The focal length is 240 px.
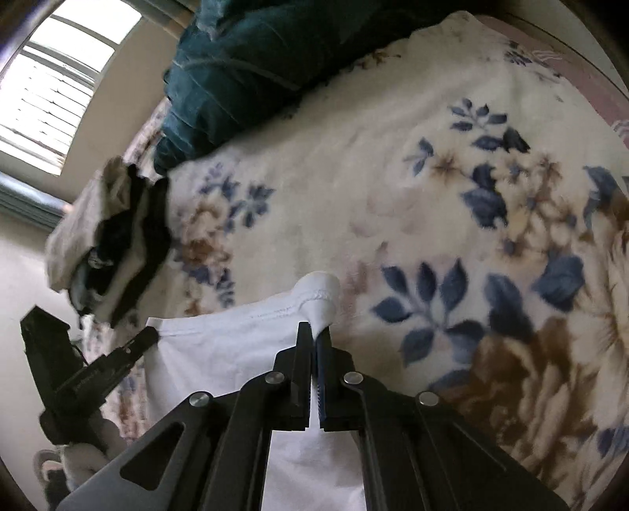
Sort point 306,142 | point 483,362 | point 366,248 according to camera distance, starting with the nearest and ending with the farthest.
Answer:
point 483,362 < point 366,248 < point 306,142

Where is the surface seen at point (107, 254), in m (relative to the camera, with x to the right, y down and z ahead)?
(-0.323, -0.019, 0.277)

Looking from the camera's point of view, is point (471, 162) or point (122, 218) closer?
point (471, 162)

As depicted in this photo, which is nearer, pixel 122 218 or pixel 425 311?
pixel 425 311

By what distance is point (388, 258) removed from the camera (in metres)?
0.158

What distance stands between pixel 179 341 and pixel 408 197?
0.240 meters

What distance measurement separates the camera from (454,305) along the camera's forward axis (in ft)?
0.425

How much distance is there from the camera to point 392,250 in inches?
6.20

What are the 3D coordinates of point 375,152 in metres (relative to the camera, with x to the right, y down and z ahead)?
(0.054, -0.098, 0.186)

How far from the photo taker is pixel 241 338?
0.173m

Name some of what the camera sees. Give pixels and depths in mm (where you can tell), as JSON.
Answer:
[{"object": "window", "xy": [59, 70]}, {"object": "dark teal garment", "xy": [244, 66], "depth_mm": 207}, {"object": "blanket", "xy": [393, 177], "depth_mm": 171}]

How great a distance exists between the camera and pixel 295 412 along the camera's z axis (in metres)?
0.068

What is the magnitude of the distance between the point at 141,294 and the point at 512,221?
483mm

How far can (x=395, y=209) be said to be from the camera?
16.3 cm

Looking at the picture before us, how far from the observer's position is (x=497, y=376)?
10.3cm

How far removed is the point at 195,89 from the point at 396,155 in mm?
291

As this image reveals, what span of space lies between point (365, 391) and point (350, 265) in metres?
0.107

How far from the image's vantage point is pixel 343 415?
67mm
